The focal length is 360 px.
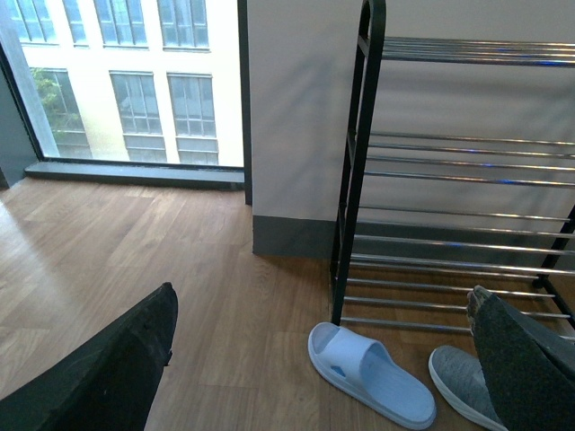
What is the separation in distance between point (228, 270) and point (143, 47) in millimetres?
840

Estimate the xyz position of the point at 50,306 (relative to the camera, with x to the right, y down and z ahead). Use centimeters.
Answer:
(-50.0, 18.1, 75.2)

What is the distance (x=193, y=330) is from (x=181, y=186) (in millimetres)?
689

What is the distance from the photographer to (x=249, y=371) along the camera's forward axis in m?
0.634

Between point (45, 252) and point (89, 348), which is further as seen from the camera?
point (45, 252)

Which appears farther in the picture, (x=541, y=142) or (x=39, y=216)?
(x=39, y=216)

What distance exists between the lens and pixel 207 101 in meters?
1.253

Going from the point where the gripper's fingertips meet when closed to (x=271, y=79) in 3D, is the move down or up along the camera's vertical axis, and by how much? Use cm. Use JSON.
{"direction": "up", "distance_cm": 27.1}

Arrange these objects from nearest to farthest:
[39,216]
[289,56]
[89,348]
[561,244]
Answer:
[89,348] → [289,56] → [561,244] → [39,216]

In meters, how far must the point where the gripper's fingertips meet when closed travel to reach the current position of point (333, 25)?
0.579

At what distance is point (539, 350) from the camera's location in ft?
0.238

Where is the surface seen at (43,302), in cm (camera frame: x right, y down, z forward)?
(-52.2, 17.4, 76.2)

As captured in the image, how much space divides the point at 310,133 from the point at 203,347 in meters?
0.451

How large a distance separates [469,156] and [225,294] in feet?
1.849

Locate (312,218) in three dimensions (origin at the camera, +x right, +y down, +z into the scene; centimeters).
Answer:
(5.6, -0.5, 81.0)

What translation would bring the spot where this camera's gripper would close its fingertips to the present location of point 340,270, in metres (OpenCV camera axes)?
(0.087, 0.067, 0.538)

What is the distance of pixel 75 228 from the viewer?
1013 mm

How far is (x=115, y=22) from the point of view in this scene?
1149 millimetres

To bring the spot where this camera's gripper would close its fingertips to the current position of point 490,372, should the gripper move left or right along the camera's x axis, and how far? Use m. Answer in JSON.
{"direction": "right", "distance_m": 0.042}

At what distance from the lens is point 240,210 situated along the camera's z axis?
1.109m

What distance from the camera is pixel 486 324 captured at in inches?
3.48

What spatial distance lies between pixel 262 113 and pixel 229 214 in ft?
1.561

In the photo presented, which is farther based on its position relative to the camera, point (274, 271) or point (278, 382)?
point (274, 271)

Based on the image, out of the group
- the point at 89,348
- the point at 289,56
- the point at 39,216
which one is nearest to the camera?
the point at 89,348

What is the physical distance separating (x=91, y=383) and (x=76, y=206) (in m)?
1.244

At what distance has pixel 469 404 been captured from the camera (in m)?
0.563

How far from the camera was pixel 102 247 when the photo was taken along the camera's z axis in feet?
3.055
